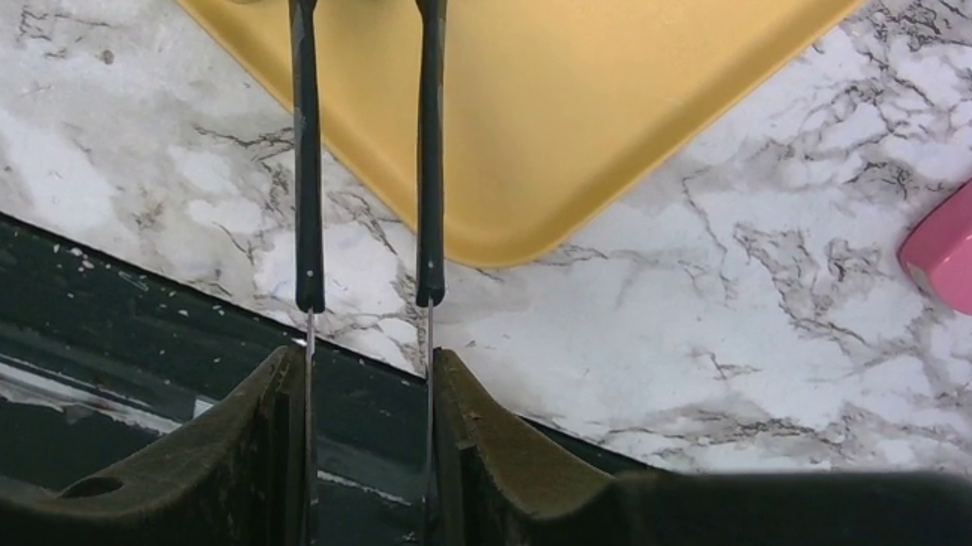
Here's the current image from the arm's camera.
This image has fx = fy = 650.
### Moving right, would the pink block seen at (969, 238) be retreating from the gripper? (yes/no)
Yes

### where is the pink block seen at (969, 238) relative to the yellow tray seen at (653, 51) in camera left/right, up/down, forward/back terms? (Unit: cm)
12.5 centimetres to the right, 6.1 centimetres down, 2.0 centimetres forward

